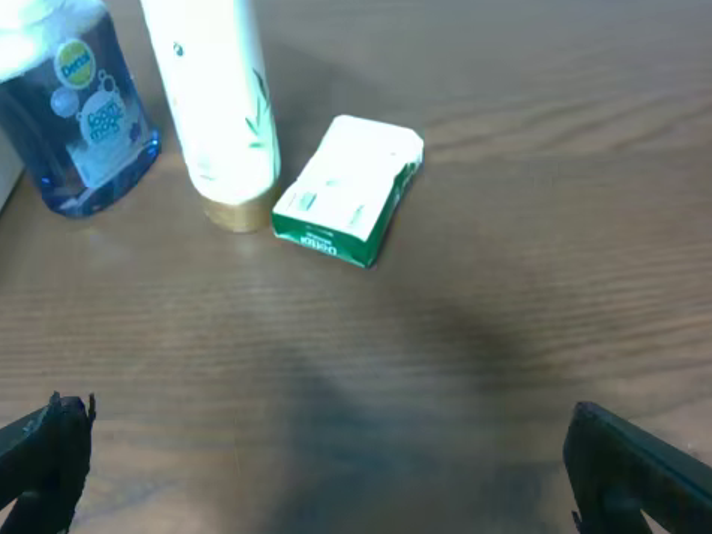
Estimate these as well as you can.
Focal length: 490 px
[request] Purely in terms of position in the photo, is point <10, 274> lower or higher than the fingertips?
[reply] higher
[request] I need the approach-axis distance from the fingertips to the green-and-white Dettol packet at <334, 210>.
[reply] 0.162 m
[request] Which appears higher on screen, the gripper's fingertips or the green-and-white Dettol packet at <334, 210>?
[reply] the green-and-white Dettol packet at <334, 210>
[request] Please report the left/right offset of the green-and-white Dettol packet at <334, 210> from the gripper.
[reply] right 0.004 m
